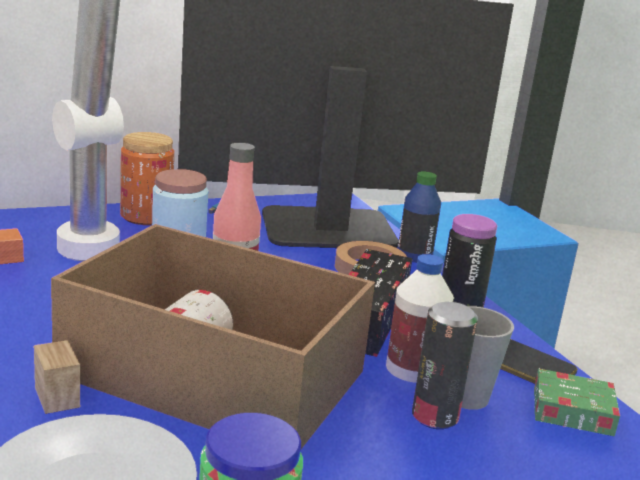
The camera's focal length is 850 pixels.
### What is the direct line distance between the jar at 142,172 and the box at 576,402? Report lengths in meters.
The distance from the jar at 142,172 to the box at 576,402 is 0.75 m.

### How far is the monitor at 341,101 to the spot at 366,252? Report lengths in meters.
The direct distance between the monitor at 341,101 and the spot at 366,252 works out to 0.27 m.

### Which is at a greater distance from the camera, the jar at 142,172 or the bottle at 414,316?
Given the jar at 142,172 and the bottle at 414,316, the farther one from the lens is the jar.

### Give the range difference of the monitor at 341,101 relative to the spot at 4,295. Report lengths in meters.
Subtracting the depth of the spot at 4,295 from that of the monitor at 341,101 gives 0.22 m.

